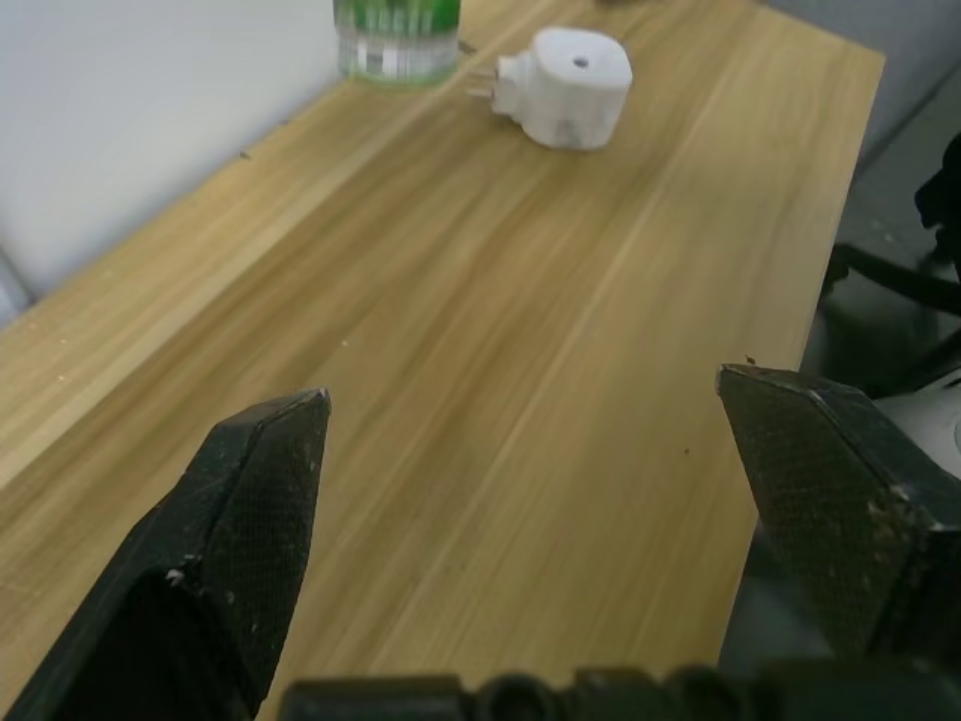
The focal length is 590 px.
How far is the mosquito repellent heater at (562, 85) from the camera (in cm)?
34.8
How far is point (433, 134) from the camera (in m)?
0.35
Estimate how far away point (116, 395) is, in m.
0.24
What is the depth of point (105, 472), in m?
0.22
